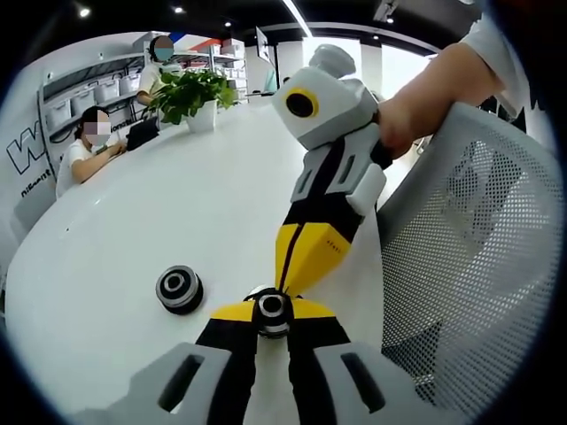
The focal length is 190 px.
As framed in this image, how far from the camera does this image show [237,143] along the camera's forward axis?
1.543 ft

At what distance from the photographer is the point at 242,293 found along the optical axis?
0.481 feet

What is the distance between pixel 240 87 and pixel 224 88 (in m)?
3.629

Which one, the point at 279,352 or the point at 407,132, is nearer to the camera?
the point at 279,352

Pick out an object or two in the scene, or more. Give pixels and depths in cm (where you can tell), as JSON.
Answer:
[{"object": "small metal wheel", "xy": [273, 310], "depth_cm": 12.3}, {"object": "mesh chair", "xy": [462, 249]}]

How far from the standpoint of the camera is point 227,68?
2.729m

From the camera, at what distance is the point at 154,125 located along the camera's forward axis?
2.582 ft

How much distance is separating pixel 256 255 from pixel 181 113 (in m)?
0.702

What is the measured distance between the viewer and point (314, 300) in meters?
0.141

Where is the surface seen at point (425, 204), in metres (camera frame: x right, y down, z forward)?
(0.164, -0.013, 0.166)

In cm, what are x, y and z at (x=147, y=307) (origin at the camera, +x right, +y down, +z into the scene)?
(-12.6, 8.7, 12.9)

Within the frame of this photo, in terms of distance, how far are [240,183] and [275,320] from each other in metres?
0.227

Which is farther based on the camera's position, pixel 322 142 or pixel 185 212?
pixel 185 212

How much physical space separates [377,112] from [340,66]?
6.2 centimetres

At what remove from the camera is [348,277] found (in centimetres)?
15.5

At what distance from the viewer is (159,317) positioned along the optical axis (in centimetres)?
12.3

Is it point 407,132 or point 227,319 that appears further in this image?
point 407,132

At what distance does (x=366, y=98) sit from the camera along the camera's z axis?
0.112m
